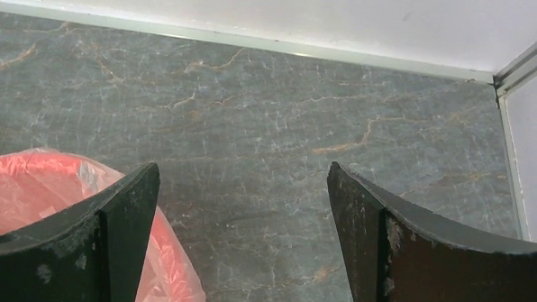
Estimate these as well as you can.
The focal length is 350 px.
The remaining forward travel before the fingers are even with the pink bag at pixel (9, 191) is 6.0 cm.
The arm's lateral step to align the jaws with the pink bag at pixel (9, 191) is 18.7 cm left.
